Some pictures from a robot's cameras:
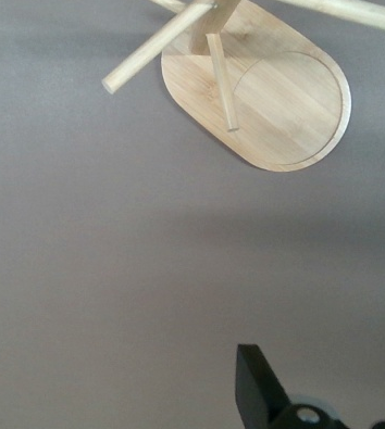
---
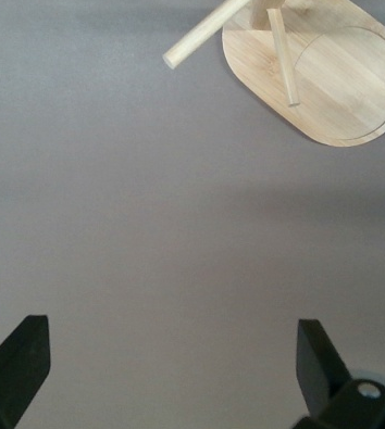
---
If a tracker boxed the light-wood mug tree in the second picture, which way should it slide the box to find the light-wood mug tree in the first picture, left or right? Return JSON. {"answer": "left"}
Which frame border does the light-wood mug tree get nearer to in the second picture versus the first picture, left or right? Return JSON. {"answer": "right"}
